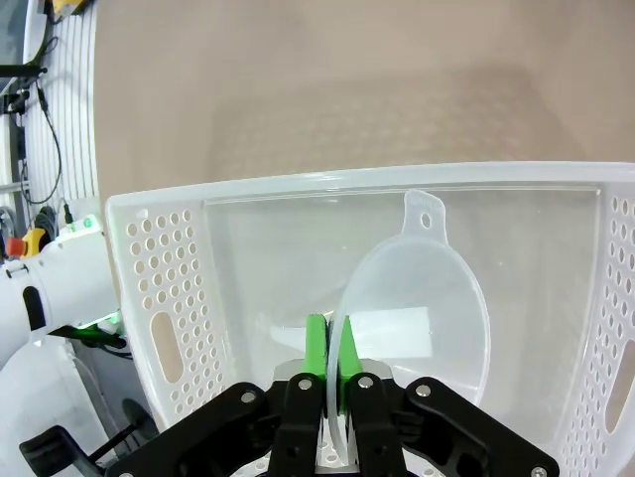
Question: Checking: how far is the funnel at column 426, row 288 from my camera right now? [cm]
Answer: Looks like 20.4 cm.

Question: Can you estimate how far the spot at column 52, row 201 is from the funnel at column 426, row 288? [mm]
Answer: I'd say 718 mm.

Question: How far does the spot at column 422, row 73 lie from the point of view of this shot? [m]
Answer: Around 0.177 m.

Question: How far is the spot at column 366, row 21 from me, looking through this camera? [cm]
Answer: It's 17.9 cm away.

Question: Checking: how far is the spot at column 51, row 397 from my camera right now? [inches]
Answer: Approximately 71.4 in.

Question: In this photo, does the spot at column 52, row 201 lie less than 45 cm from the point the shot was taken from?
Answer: no

